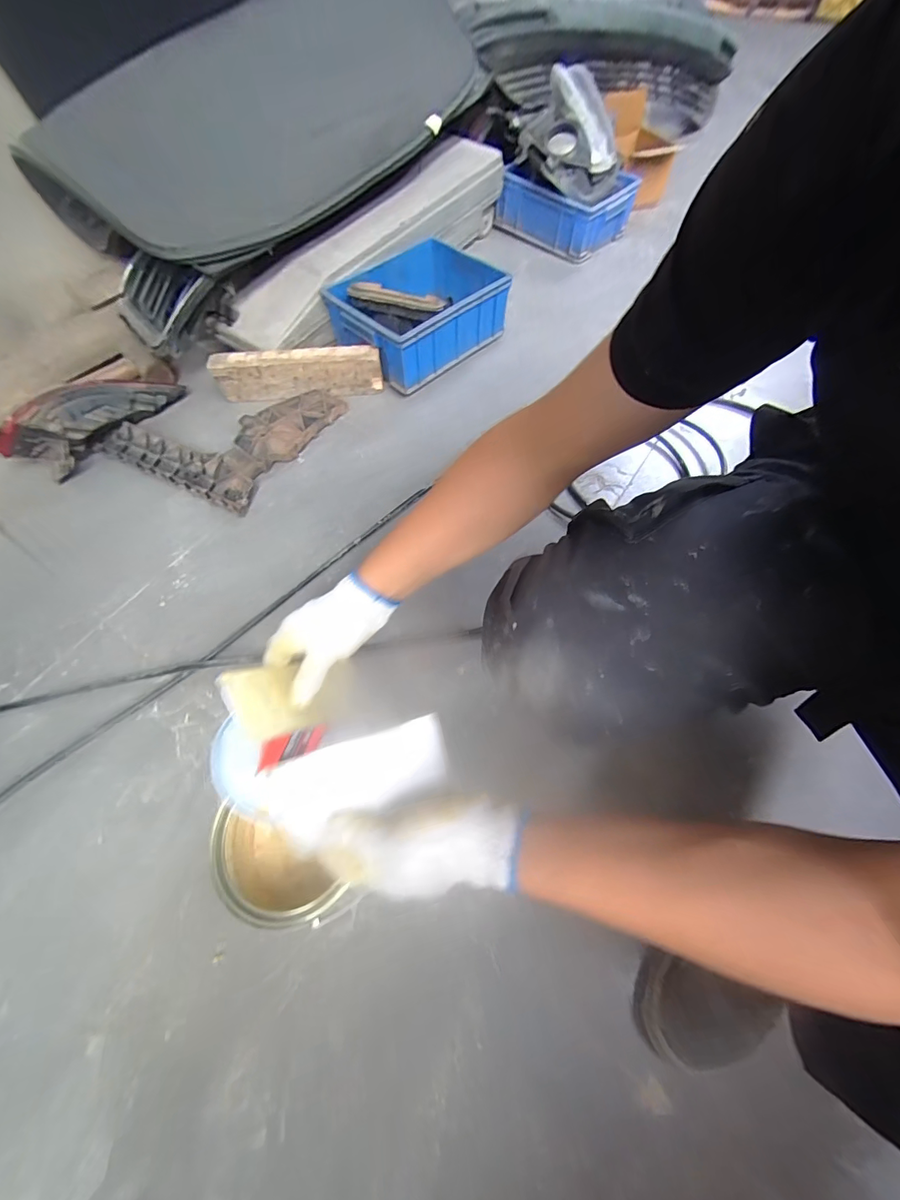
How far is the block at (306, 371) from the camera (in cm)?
95.7
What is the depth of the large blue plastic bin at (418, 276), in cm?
102.3
